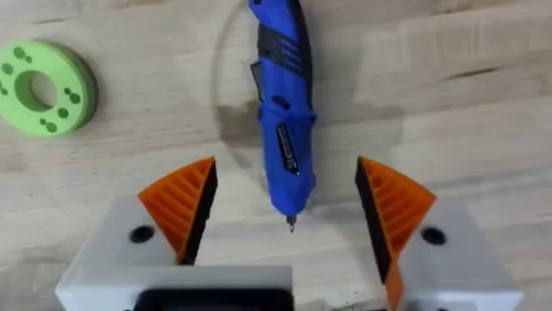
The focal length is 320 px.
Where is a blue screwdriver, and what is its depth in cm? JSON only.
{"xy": [282, 66], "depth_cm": 27.1}
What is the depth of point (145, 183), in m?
0.341
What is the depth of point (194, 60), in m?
0.304
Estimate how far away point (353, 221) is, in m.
0.360
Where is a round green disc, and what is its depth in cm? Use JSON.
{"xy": [29, 57], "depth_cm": 28.2}
